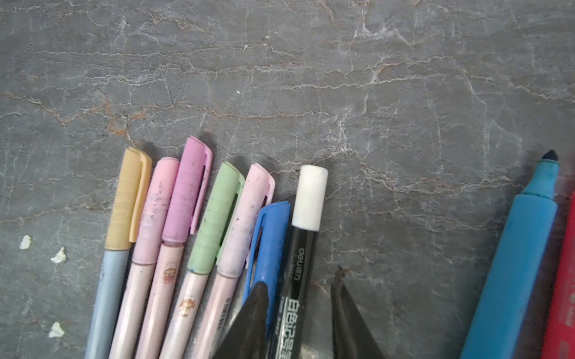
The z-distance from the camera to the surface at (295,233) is 12 centimetres.
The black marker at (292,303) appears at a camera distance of 12 centimetres.
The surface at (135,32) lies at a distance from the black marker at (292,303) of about 21 centimetres.
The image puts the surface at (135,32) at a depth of 17 centimetres.
